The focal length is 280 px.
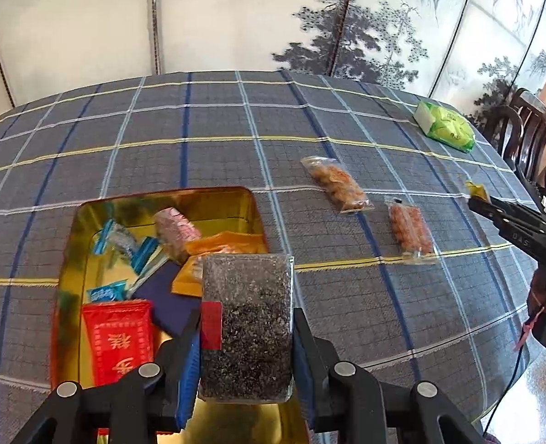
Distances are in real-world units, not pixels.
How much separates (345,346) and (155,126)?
0.398m

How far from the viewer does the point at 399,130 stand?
514 millimetres

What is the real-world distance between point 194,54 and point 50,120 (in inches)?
16.36

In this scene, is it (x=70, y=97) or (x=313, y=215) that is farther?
(x=70, y=97)

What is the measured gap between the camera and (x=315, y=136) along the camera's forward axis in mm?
433

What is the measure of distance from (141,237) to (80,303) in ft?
0.299

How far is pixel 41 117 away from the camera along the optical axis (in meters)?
0.405

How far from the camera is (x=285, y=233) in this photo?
11.88 inches

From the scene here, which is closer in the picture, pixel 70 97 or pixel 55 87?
pixel 70 97

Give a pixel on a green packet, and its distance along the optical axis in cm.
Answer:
[446, 125], 49.7 cm

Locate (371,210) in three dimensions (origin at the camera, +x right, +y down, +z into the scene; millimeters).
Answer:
(126, -16, 345)

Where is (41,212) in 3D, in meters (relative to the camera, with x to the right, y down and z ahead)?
(-0.289, -0.019, 0.265)

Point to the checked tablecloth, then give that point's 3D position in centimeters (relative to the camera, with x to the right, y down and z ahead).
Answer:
[204,125], at (-10.4, -15.2, 41.1)

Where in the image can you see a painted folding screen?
(204, 2)

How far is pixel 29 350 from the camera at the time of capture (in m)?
0.168

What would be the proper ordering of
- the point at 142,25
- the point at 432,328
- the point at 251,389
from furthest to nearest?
1. the point at 142,25
2. the point at 432,328
3. the point at 251,389

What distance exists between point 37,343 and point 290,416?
0.237 meters

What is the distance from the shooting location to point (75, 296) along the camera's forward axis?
0.197 meters

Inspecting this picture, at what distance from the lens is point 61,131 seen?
0.373m

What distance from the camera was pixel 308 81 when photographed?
1.934 feet

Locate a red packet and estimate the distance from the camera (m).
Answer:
(119, 340), 0.176 m
